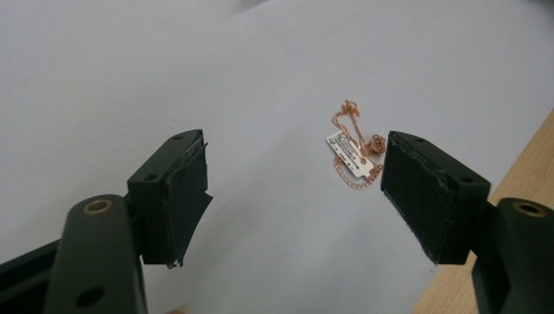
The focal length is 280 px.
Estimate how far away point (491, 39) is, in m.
0.252
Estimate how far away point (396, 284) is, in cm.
14.1
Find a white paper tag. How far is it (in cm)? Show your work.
Position in the image: (341, 144)
Edges: (331, 135), (368, 174)
Apparent span = sqrt((368 - 331)^2 + (174 - 135)^2) = 54 px
Actual span: about 3.2 cm
Distance = focal length * actual span / apparent span = 280 * 3.2 / 54 = 16.6 cm
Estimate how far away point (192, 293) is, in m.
0.122
